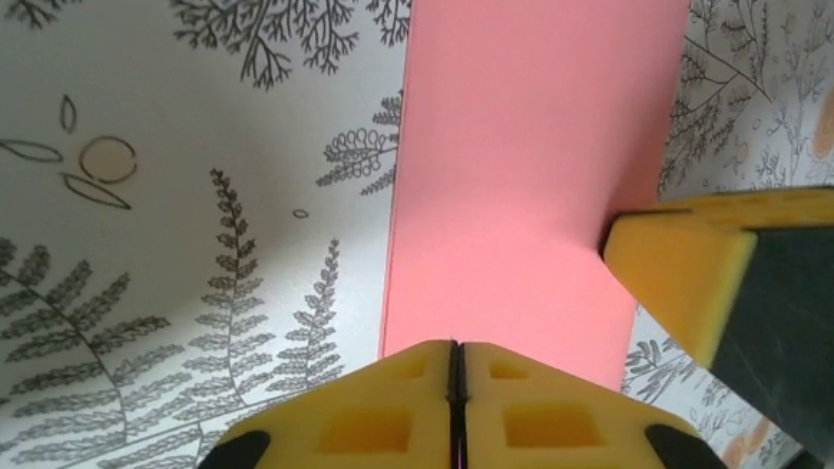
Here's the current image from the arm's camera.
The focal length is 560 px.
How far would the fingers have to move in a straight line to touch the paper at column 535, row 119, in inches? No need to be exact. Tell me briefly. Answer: Around 3 in, I'd say.
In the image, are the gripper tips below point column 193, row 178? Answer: Yes.
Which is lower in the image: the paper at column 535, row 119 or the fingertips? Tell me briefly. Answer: In the image, the fingertips appear lower than the paper at column 535, row 119.
